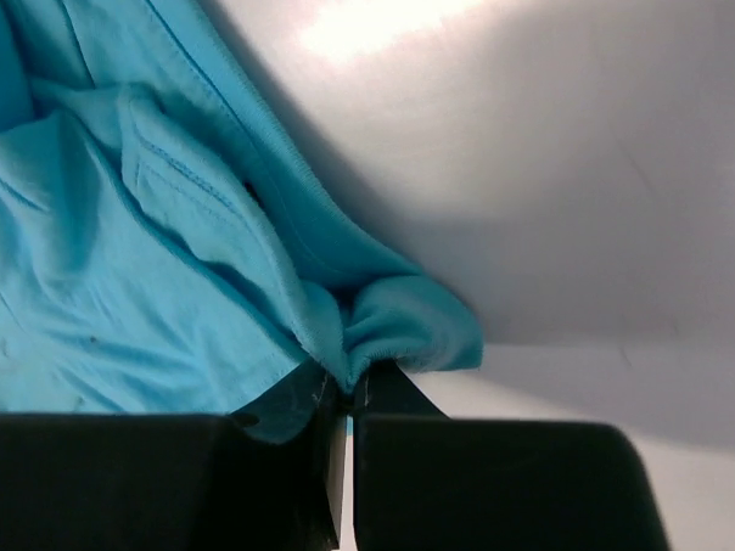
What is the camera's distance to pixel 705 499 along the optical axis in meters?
0.13

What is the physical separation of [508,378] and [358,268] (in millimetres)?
54

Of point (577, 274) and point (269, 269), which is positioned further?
point (269, 269)

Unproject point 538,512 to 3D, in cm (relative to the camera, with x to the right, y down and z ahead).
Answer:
(1.1, 1.5, 3.0)

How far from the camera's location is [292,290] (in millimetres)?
127

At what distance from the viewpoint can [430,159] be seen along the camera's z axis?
10.6cm

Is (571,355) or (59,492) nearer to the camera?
(59,492)

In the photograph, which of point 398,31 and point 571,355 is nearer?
point 398,31

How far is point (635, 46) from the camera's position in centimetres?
7.7

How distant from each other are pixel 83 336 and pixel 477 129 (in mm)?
182

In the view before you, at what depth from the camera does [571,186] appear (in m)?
0.10

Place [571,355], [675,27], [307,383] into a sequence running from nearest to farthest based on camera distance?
[675,27] < [307,383] < [571,355]

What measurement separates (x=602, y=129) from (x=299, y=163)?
0.07 meters

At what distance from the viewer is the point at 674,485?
5.22 inches

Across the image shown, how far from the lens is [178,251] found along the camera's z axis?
0.15 meters

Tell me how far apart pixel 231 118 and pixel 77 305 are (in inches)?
4.60

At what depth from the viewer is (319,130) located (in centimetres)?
11.4

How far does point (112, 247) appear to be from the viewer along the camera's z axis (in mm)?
160

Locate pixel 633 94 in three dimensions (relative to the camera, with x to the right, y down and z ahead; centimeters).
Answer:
(4.6, -3.1, 8.1)

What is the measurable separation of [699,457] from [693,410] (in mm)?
18

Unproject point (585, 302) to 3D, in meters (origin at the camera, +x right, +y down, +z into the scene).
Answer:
(0.051, 0.006, 0.110)

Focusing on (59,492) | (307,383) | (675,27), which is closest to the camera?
(59,492)

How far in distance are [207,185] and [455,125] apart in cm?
6.8
